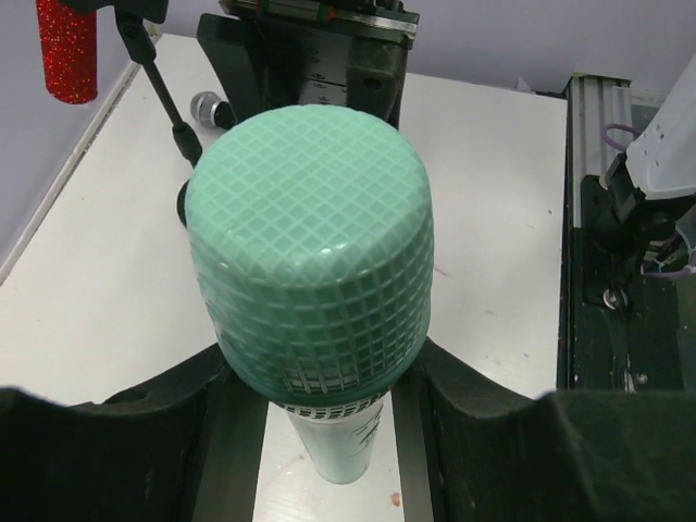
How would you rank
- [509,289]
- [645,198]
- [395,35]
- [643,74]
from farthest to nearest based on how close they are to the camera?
[643,74]
[509,289]
[645,198]
[395,35]

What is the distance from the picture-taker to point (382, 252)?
0.201 ft

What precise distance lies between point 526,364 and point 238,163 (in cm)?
50.6

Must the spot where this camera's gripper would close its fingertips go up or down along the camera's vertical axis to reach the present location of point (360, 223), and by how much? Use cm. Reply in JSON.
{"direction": "up", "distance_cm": 2.5}

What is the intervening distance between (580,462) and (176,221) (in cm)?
61.6

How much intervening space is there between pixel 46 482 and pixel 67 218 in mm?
662

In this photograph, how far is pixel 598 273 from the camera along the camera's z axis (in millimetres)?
544

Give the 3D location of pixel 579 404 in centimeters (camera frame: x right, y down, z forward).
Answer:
(1.8, 1.1, 3.4)

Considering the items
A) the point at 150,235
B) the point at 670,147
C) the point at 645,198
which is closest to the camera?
the point at 670,147

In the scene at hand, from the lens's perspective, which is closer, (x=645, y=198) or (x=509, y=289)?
(x=645, y=198)

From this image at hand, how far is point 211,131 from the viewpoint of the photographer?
65.1 centimetres

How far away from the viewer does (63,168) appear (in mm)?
625

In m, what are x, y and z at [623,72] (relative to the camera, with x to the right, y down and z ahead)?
(0.436, -0.310, 0.673)

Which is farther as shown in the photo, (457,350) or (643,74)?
(643,74)

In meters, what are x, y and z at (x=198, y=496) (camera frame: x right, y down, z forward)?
(-0.027, 0.041, 0.075)

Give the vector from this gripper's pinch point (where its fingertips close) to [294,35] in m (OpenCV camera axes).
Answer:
(-0.016, -0.111, 0.021)

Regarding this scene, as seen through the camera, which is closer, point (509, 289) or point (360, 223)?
point (360, 223)

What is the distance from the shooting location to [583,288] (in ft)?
1.76

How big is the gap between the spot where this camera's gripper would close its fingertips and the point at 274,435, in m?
0.37

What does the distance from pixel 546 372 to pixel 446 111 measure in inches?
16.29

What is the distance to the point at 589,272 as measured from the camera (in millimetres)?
545

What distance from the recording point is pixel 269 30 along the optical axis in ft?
0.56

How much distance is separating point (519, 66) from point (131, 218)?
653 millimetres

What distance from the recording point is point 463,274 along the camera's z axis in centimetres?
55.0

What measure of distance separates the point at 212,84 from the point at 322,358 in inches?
28.82

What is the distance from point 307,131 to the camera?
0.231 ft

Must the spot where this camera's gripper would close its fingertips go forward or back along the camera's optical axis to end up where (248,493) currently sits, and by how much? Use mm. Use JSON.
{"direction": "back", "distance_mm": 40}
